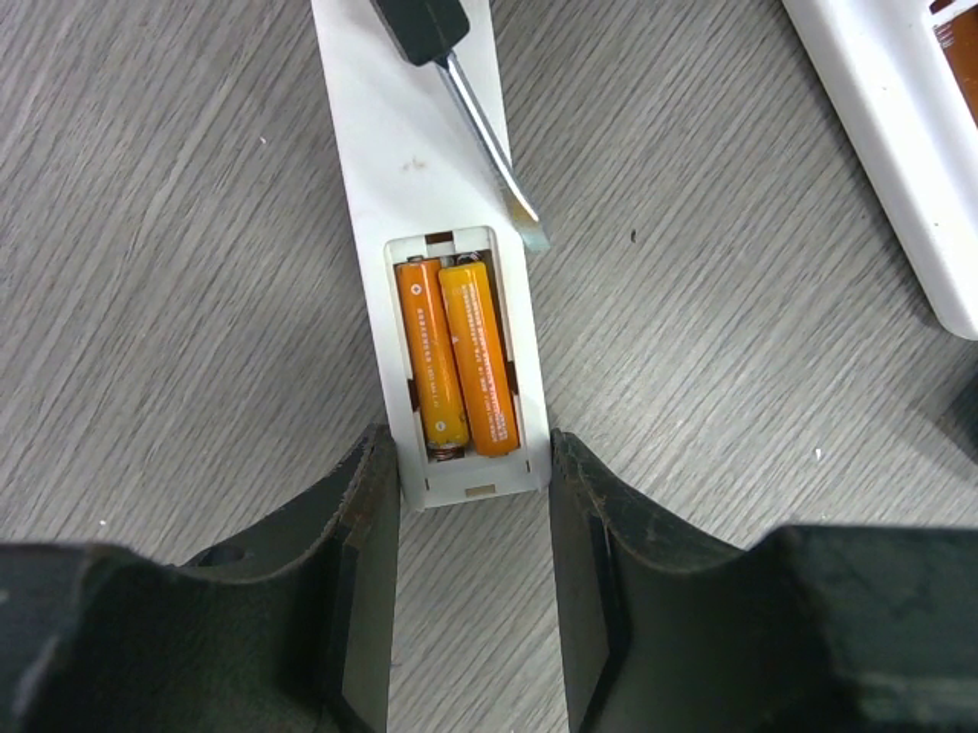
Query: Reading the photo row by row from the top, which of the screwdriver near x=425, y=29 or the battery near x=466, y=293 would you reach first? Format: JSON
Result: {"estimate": "the screwdriver"}
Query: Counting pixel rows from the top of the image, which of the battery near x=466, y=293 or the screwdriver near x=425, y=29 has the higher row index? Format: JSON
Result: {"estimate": "the battery"}
